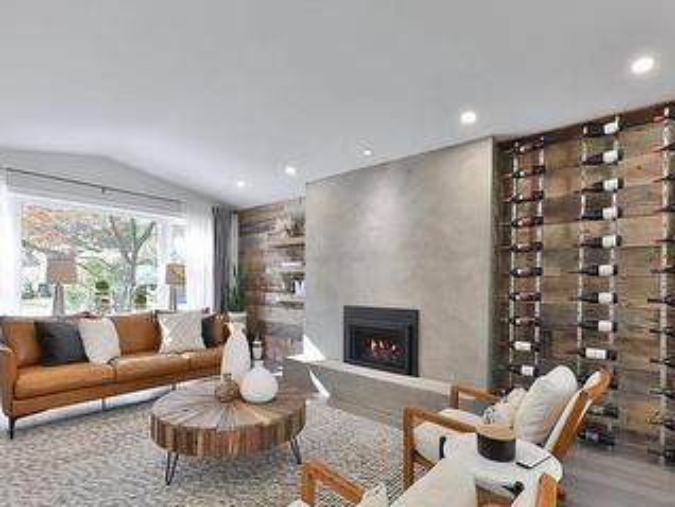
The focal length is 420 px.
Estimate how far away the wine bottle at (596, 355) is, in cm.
303.3
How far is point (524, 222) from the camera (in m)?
3.449
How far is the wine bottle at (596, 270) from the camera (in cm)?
302.9
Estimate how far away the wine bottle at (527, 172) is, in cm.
344.2
